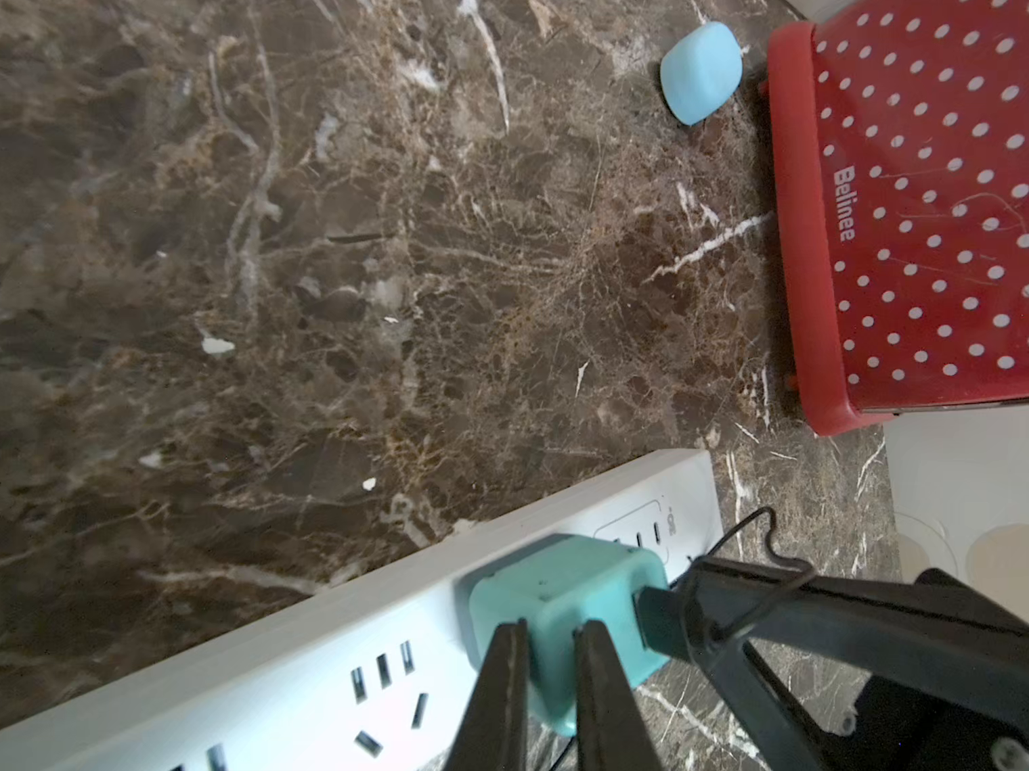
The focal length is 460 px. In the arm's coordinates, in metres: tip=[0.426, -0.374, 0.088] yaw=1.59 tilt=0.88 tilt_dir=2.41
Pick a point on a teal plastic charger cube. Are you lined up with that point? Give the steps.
Teal plastic charger cube: at (557, 602)
Spot straight below the gripper: (539, 641)
Offset right in the image ≈ 0.006 m
Offset up in the image ≈ 0.006 m
Image right, in the arm's axes = (cos(yaw), sin(yaw)) = (cos(1.59), sin(1.59)) = (-0.019, 1.000)
Image up, in the arm's axes = (-sin(yaw), cos(yaw)) = (-1.000, -0.019)
Move = offset right × image right + offset up × image up = 0.006 × (-0.019, 1.000) + 0.006 × (-1.000, -0.019) = (-0.006, 0.006) m
New position = tip + move = (0.426, -0.374) + (-0.006, 0.006) = (0.420, -0.368) m
Length of the move = √((-0.006)² + 0.006²) = 0.008 m
Lined up (within 0.02 m)? 0.008 < 0.02, so yes
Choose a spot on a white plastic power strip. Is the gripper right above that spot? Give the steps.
White plastic power strip: at (297, 658)
Spot straight below the gripper: (539, 641)
Offset right in the image ≈ -0.038 m
Offset up in the image ≈ -0.006 m
Image right, in the arm's axes = (cos(yaw), sin(yaw)) = (cos(1.59), sin(1.59)) = (-0.019, 1.000)
Image up, in the arm's axes = (-sin(yaw), cos(yaw)) = (-1.000, -0.019)
Move = offset right × image right + offset up × image up = -0.038 × (-0.019, 1.000) + (-0.006) × (-1.000, -0.019) = (0.007, -0.038) m
New position = tip + move = (0.426, -0.374) + (0.007, -0.038) = (0.433, -0.412) m
Length of the move = √(0.007² + (-0.038)²) = 0.039 m
Lined up (within 0.02 m)? 0.039 ≥ 0.02, so no
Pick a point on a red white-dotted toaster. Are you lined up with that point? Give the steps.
Red white-dotted toaster: at (958, 195)
Spot straight below the gripper: (539, 641)
Offset right in the image ≈ 0.261 m
Offset up in the image ≈ 0.168 m
Image right, in the arm's axes = (cos(yaw), sin(yaw)) = (cos(1.59), sin(1.59)) = (-0.019, 1.000)
Image up, in the arm's axes = (-sin(yaw), cos(yaw)) = (-1.000, -0.019)
Move = offset right × image right + offset up × image up = 0.261 × (-0.019, 1.000) + 0.168 × (-1.000, -0.019) = (-0.173, 0.258) m
New position = tip + move = (0.426, -0.374) + (-0.173, 0.258) = (0.253, -0.116) m
Length of the move = √((-0.173)² + 0.258²) = 0.311 m
Lined up (within 0.02 m)? 0.311 ≥ 0.02, so no
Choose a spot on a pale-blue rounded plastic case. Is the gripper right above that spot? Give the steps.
Pale-blue rounded plastic case: at (703, 71)
Spot straight below the gripper: (539, 641)
Offset right in the image ≈ 0.146 m
Offset up in the image ≈ 0.232 m
Image right, in the arm's axes = (cos(yaw), sin(yaw)) = (cos(1.59), sin(1.59)) = (-0.019, 1.000)
Image up, in the arm's axes = (-sin(yaw), cos(yaw)) = (-1.000, -0.019)
Move = offset right × image right + offset up × image up = 0.146 × (-0.019, 1.000) + 0.232 × (-1.000, -0.019) = (-0.235, 0.142) m
New position = tip + move = (0.426, -0.374) + (-0.235, 0.142) = (0.191, -0.232) m
Length of the move = √((-0.235)² + 0.142²) = 0.275 m
Lined up (within 0.02 m)? 0.275 ≥ 0.02, so no
